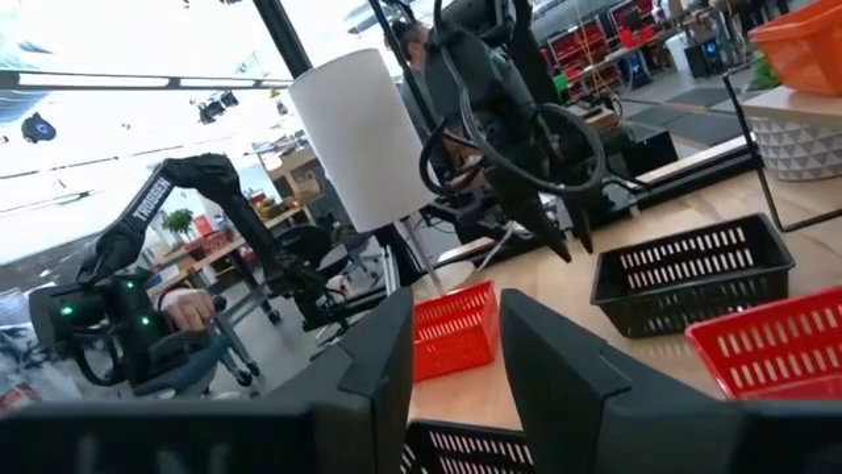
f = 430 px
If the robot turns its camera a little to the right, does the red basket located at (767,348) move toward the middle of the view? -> yes
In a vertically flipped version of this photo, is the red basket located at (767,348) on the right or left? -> right
